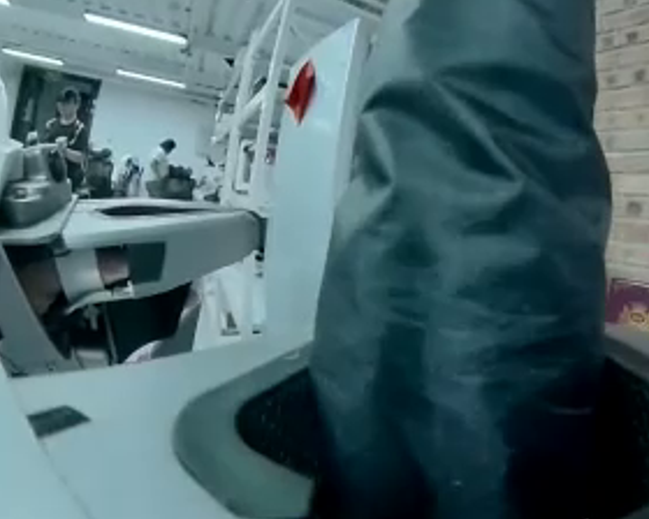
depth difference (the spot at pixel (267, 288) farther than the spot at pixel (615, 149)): 616 millimeters.
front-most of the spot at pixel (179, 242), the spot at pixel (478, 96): The spot at pixel (478, 96).
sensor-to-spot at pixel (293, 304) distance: 1013 millimeters.
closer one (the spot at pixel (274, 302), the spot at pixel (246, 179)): The spot at pixel (274, 302).
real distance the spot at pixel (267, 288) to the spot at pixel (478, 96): 1217 millimeters.
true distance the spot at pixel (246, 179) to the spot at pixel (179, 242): 1753 millimeters.
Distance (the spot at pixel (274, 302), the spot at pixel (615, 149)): 1090 millimeters.
